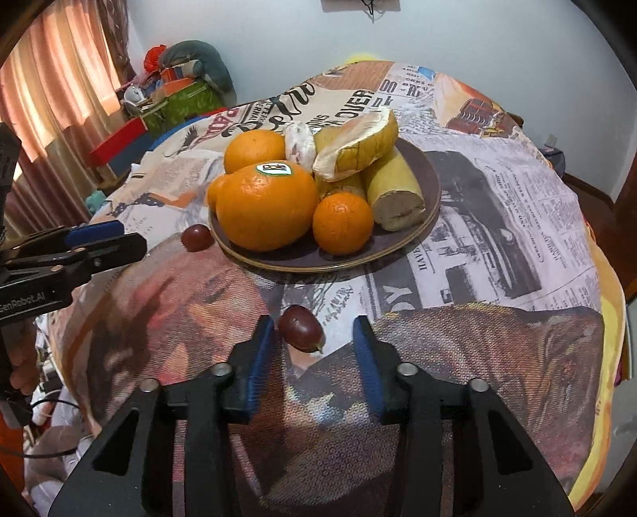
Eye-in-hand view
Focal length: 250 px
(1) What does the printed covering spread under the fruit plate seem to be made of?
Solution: It seems to be made of newspaper sheets.
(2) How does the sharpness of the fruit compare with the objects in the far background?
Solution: The fruit looks fairly sharp, while the far background objects look less detailed.
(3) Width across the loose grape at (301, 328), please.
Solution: 1.1 in
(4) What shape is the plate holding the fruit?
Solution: Round
